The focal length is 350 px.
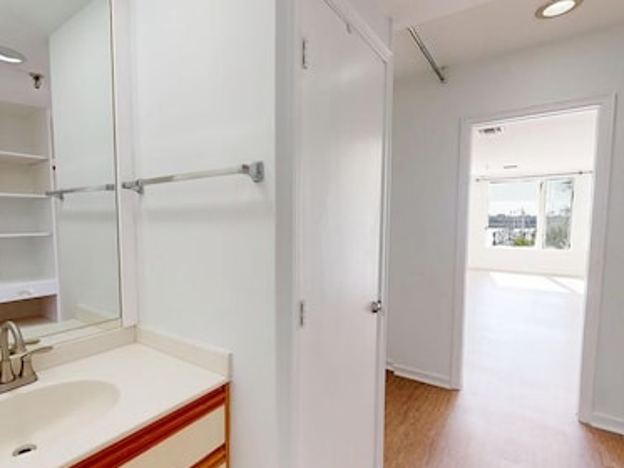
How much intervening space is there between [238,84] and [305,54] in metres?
0.22

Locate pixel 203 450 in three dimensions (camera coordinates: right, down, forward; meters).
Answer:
(-0.35, 0.68, 1.04)

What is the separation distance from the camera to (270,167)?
1.03 meters

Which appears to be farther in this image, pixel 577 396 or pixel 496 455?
pixel 577 396

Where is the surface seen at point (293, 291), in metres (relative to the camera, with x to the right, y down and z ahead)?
(-0.07, 0.18, 1.06)

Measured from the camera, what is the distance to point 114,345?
131 cm

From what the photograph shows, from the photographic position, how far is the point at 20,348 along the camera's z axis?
997 mm

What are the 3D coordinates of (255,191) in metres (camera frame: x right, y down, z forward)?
(-0.19, -0.13, 1.06)

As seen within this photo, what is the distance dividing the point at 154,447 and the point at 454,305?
94.8 inches

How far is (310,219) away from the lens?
116cm

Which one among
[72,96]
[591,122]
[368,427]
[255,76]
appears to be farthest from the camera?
[591,122]

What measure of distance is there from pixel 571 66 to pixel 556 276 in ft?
23.0

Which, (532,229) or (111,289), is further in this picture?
(532,229)

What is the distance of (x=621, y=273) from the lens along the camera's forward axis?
7.65ft

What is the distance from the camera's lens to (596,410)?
7.86 feet

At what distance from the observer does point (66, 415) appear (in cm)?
104

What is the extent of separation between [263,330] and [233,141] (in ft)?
1.98

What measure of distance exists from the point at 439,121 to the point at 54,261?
2.67 meters

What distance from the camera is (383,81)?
1.78 m

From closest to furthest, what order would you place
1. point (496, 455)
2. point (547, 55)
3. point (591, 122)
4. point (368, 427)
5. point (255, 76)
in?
point (255, 76), point (368, 427), point (496, 455), point (547, 55), point (591, 122)

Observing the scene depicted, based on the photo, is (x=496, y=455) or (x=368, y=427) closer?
(x=368, y=427)

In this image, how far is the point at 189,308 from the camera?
123cm

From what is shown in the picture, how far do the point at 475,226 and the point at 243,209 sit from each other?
8.95m
